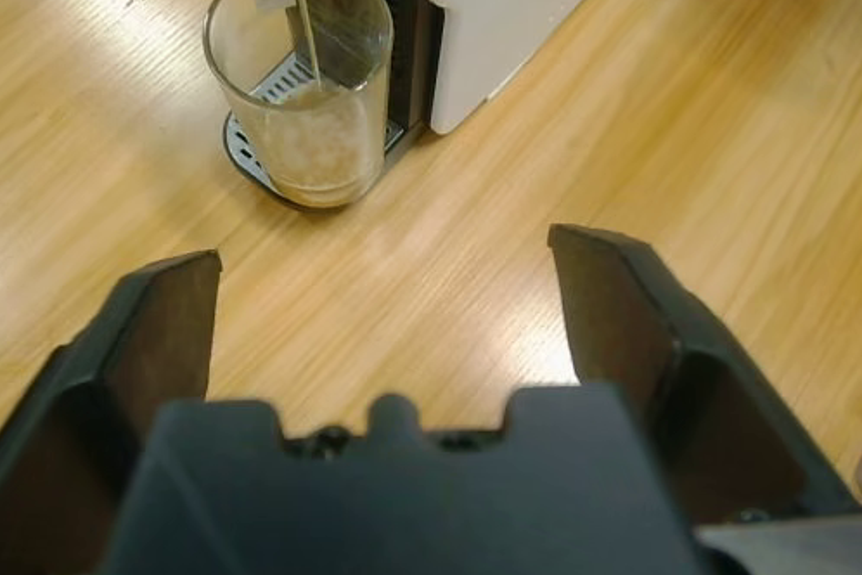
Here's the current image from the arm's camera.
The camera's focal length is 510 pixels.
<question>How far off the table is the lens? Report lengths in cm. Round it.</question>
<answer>26 centimetres</answer>
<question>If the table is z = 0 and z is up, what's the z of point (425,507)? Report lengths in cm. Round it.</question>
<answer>21 centimetres</answer>
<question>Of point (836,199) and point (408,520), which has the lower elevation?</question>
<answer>Point (836,199)</answer>
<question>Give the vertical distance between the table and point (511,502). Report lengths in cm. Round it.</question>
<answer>21 centimetres</answer>
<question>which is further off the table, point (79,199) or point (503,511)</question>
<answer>Point (503,511)</answer>
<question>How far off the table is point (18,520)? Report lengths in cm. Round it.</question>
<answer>19 centimetres</answer>
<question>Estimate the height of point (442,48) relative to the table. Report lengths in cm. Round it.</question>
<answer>7 centimetres</answer>
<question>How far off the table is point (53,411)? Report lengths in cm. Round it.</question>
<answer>19 centimetres</answer>
